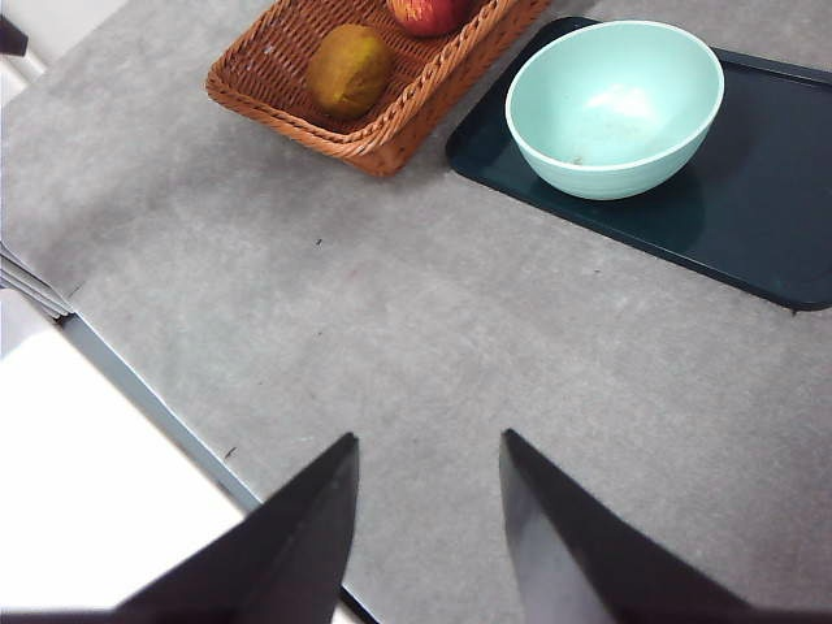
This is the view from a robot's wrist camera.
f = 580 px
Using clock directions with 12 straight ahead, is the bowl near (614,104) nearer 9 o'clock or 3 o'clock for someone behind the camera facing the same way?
3 o'clock
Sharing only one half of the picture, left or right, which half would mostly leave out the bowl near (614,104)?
Left
